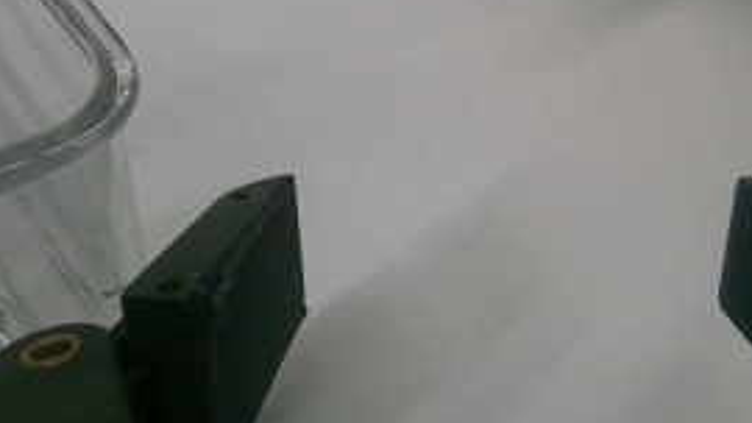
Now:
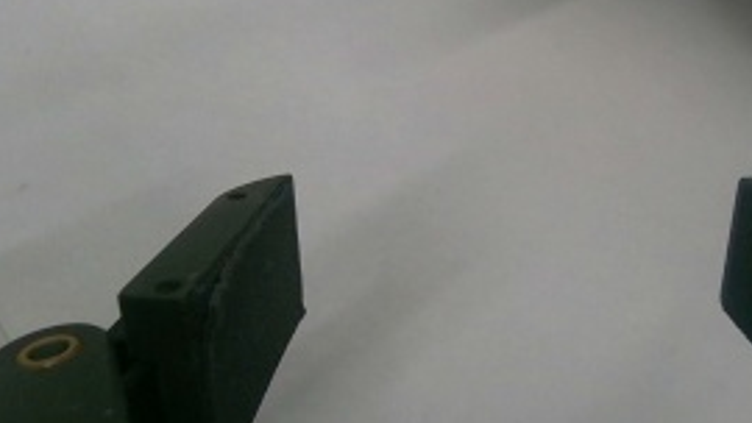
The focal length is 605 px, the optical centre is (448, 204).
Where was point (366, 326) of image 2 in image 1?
[473, 278]
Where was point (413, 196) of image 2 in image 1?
[503, 154]
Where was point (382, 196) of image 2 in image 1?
[473, 154]
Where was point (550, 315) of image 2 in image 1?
[651, 265]
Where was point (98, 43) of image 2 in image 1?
[189, 20]
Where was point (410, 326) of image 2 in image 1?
[516, 278]
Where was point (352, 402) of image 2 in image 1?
[469, 351]
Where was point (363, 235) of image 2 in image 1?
[459, 191]
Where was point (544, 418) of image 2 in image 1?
[660, 366]
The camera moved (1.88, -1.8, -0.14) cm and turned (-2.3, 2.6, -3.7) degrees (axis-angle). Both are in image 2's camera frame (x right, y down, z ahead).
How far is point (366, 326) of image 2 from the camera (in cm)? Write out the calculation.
In image 1: (473, 278)
Lens distortion: small
Corrected for the turn = (473, 278) rotated by (2.3, -2.6, 3.7) degrees = (441, 254)
Parallax in x = 441 - 366 = 75 px
Pixels from centre = 441 - 448 = -7 px
Depth = (focal length * move right - pixels from centre * move ahead) / parallax = (605 * 1.88 - (-7) * (-0.14)) / 75 = (1137.4 - 0.98) / 75 = 1136.42 / 75 = 15.2 cm
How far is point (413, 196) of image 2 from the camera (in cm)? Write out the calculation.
In image 1: (503, 154)
Lens distortion: small
Corrected for the turn = (503, 154) rotated by (2.3, -2.6, 3.7) degrees = (479, 132)
Parallax in x = 479 - 413 = 66 px
Pixels from centre = 479 - 448 = 31 px
Depth = (focal length * move right - pixels from centre * move ahead) / parallax = (605 * 1.88 - 31 * (-0.14)) / 66 = (1137.4 - (-4.34)) / 66 = 1141.74 / 66 = 17.3 cm
